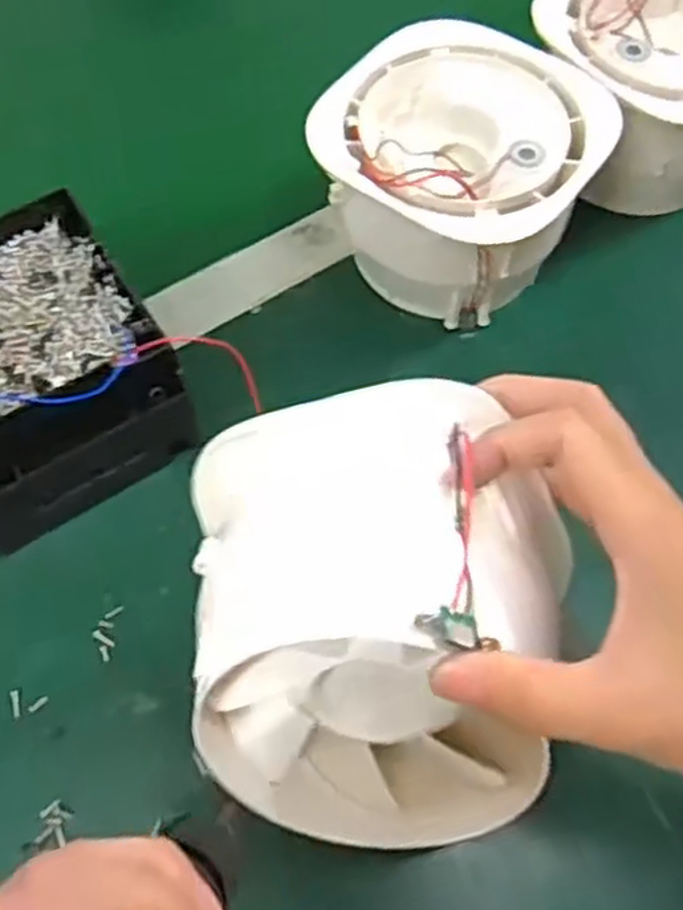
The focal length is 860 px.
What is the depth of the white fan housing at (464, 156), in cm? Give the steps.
Opposite edges: (536, 47), (384, 301)
Actual size ≈ 16.6 cm
Size in the image = sqrt((536 - 384)^2 + (301 - 47)^2) = 296 px
Depth = focal length * actual size / size in the image = 860 * 16.6 / 296 = 48.2 cm
